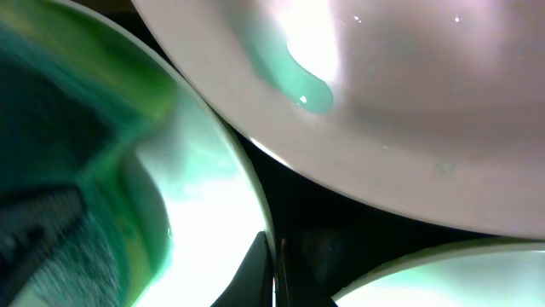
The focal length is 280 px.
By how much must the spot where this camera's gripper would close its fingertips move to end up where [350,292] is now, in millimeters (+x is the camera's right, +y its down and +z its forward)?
(30, 17, 8)

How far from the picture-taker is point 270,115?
95mm

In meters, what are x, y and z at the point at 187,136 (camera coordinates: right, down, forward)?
(-0.032, -0.006, 0.107)

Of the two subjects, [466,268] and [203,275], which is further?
[203,275]

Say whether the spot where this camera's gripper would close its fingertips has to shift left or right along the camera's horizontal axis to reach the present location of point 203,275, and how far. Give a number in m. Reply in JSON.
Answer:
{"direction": "left", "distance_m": 0.029}

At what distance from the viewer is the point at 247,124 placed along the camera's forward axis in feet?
0.312

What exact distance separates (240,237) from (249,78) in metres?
0.062

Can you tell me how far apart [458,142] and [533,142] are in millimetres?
18

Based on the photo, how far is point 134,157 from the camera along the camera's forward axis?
11.5 centimetres

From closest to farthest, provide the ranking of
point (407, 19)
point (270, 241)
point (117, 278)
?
point (407, 19) < point (270, 241) < point (117, 278)

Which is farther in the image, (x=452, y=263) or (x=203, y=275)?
(x=203, y=275)

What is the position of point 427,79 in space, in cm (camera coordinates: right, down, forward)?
(4.7, -2.2, 8.1)

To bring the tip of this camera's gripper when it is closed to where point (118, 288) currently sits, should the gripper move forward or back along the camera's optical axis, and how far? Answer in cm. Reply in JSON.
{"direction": "forward", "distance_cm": 3.4}

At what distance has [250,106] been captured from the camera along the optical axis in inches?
3.75

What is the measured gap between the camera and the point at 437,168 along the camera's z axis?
0.085 metres

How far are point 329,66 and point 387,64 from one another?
1.8cm

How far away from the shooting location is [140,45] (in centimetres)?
10.1

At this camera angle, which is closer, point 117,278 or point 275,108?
point 275,108

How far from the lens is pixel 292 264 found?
6.9 centimetres

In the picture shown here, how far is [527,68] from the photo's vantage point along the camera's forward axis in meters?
0.073

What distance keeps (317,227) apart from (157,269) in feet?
0.253

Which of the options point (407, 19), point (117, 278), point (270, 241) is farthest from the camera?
point (117, 278)

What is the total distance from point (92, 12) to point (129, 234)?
0.090m

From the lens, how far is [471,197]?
0.082 metres

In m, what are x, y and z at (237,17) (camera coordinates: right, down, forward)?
(-0.011, -0.044, 0.090)

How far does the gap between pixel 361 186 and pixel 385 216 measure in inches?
0.77

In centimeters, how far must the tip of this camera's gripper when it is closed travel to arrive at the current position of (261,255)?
2.3
